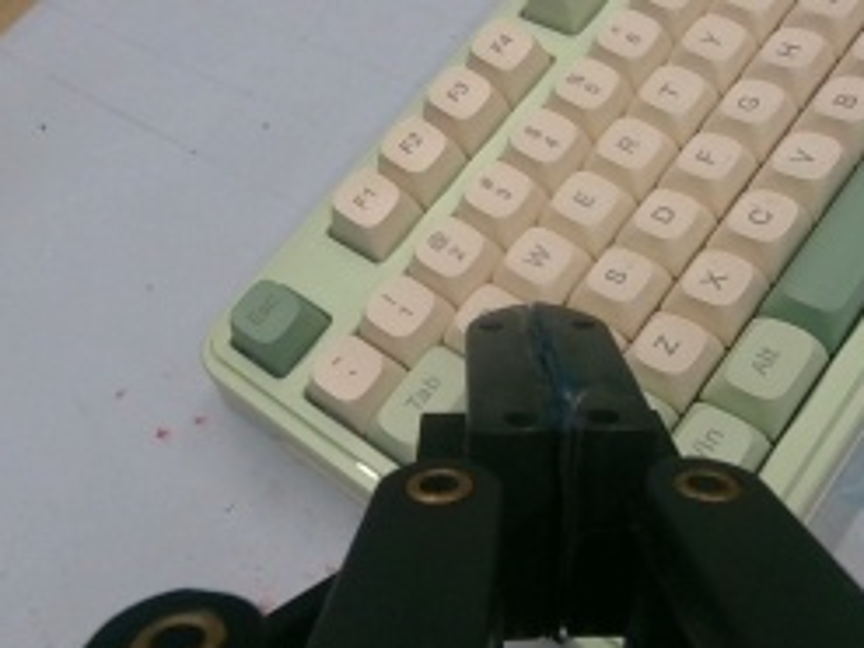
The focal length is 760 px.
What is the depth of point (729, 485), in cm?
8.1
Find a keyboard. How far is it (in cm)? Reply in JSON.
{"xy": [718, 169], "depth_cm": 17.5}
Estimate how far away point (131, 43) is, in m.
0.311
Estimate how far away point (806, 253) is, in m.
0.164
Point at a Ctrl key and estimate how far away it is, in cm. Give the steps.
Position in the image: (281, 324)
Edge pixels: (249, 359), (297, 294)
Size in the image = sqrt((297 - 249)^2 + (359 - 294)^2) = 81 px
Actual size: about 1.9 cm
Depth = focal length * actual size / size in the image = 760 * 1.9 / 81 = 17.8 cm
